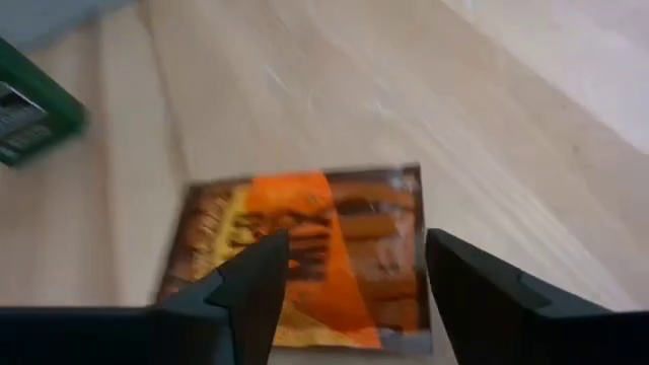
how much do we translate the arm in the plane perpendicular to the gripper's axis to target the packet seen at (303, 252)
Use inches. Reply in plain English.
Translate 0.8 inches to the left and 0.6 inches down.
